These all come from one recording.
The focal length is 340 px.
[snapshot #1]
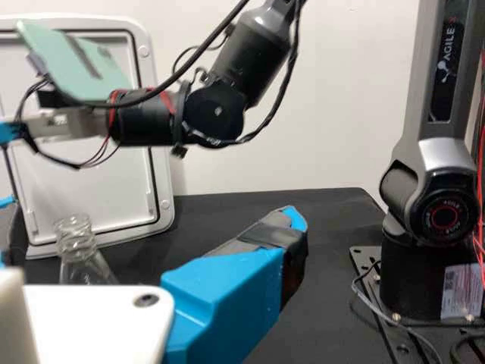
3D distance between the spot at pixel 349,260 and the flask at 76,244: 14 in
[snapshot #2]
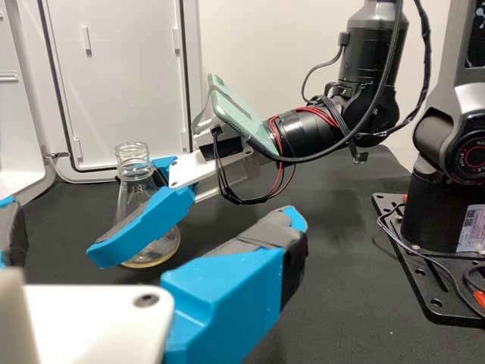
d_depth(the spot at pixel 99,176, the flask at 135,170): 9 in
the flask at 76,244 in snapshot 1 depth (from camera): 13 in
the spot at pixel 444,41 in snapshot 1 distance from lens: 11 in
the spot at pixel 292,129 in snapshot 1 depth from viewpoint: 29 in
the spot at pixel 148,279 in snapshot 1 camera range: 18 in
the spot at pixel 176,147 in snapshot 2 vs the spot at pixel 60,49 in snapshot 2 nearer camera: the spot at pixel 60,49 in snapshot 2
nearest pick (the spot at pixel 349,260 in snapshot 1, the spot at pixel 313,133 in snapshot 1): the spot at pixel 349,260 in snapshot 1
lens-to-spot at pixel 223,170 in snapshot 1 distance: 30 in
